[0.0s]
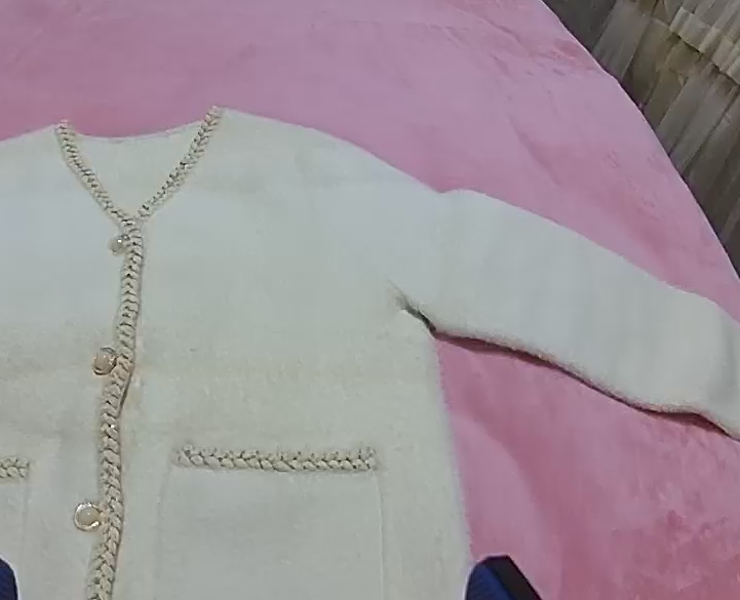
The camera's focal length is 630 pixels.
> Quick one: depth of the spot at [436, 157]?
691 mm
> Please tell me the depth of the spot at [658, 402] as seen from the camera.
521 mm
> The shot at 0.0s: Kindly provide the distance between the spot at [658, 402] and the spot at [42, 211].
606 mm
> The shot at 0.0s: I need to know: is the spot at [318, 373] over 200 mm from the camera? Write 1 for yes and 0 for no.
1
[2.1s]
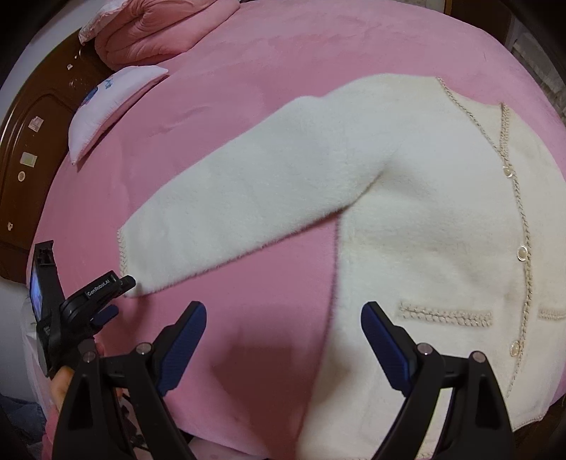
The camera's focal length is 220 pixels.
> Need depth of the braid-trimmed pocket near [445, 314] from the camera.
182 mm
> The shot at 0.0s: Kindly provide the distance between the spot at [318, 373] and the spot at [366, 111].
378 mm
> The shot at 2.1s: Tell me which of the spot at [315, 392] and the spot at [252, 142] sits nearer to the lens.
The spot at [315, 392]
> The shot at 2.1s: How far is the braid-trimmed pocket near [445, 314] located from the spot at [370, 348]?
95 mm
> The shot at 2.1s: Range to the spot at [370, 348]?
193 mm
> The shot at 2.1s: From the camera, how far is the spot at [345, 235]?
224 mm
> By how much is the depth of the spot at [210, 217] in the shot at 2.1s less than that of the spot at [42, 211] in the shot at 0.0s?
290 mm
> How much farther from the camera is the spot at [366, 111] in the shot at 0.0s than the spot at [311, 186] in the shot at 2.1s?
495 mm
